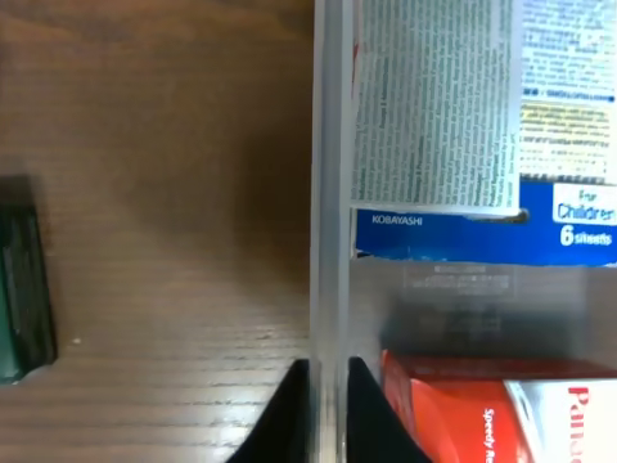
The red Panadol box at x=489, y=410 - up or down from the gripper axis in the wrist image? Answer in JSON.
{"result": "down"}
Distance the end effector must still advance to come level with the red Panadol box at x=489, y=410, in cm? Answer in JSON.
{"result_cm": 1.9}
How far is the blue box at x=568, y=230 laterally from where the fingertips are, in cm? Answer in JSON. Use signs: + is right.
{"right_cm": 8.7}
